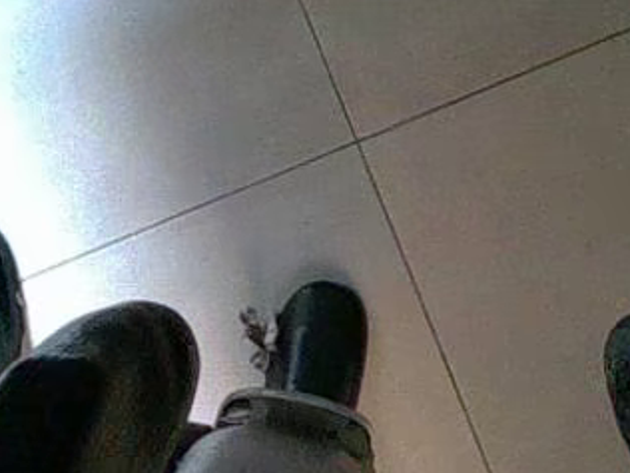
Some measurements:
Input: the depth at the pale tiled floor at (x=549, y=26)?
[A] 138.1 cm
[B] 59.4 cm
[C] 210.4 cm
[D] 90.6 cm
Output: [B] 59.4 cm
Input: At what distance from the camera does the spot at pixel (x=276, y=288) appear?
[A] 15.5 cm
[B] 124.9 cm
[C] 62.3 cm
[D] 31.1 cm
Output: [C] 62.3 cm
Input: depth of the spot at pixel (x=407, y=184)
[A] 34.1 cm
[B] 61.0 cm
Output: [B] 61.0 cm
